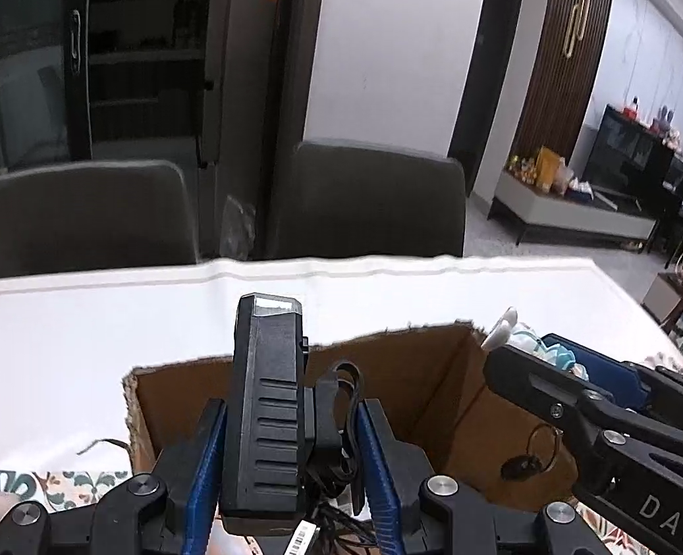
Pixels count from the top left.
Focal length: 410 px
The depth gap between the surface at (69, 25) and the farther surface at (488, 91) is 1.815 m.
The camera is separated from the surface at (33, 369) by 0.322 m.
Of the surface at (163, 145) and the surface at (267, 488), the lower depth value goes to the surface at (267, 488).
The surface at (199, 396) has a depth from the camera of 0.214 m.
